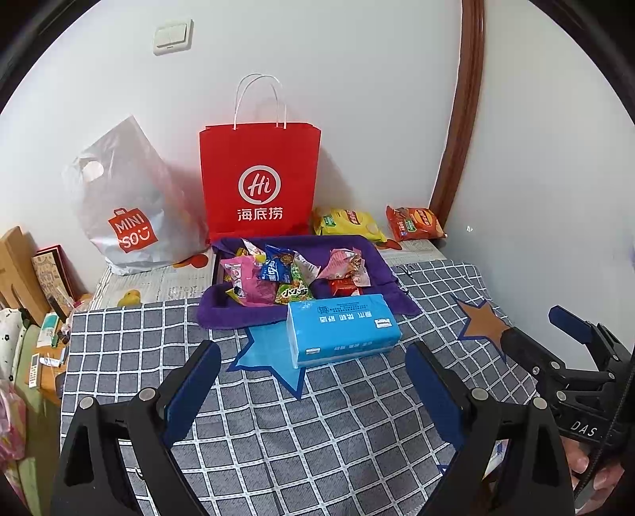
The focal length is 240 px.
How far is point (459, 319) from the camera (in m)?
0.44
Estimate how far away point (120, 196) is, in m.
0.32
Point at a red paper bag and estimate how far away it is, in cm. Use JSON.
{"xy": [258, 169], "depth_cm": 43.7}
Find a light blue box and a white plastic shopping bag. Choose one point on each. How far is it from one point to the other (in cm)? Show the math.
Light blue box: pixel (336, 328), depth ≈ 33.4 cm
White plastic shopping bag: pixel (131, 210), depth ≈ 35.2 cm
Offset in the image plane ≈ 42.2 cm
Depth offset = 35.2 − 33.4 = 1.8 cm
Total distance = √(offset in the image plane² + depth offset²) = √(42.2² + 1.8²) = 42.2 cm
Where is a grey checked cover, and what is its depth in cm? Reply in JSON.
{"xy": [358, 447], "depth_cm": 25.1}
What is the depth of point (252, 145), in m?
0.40
